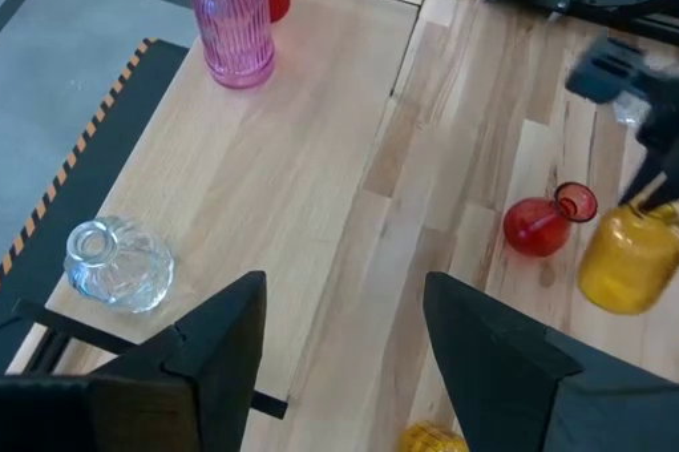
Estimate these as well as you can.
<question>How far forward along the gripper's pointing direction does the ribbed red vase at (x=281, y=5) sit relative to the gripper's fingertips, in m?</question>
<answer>0.366</answer>
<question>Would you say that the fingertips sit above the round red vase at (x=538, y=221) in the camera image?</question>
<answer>no</answer>
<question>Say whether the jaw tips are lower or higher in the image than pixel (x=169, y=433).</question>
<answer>higher</answer>
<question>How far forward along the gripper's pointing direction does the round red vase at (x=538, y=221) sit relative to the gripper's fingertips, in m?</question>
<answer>0.329</answer>
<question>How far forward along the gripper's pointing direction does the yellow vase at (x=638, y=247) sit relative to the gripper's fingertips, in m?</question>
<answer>0.190</answer>
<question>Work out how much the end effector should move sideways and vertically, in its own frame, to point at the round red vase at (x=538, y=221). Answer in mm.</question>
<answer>right 229, down 104</answer>
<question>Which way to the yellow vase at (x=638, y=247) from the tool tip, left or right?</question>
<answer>right</answer>
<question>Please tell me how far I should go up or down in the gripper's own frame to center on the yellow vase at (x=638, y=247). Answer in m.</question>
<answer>down 0.073</answer>
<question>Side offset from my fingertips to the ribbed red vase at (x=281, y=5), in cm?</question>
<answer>left 4.2</answer>
